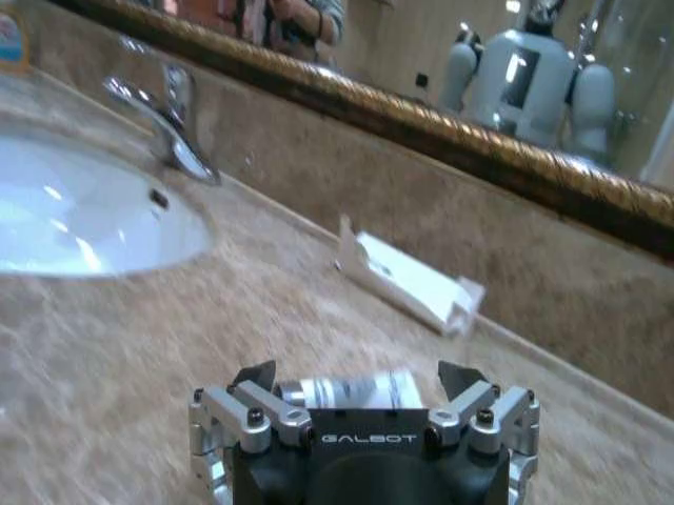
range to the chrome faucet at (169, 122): 0.520 m
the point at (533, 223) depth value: 0.432 m
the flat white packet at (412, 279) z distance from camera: 0.402 m
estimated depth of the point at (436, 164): 0.473 m
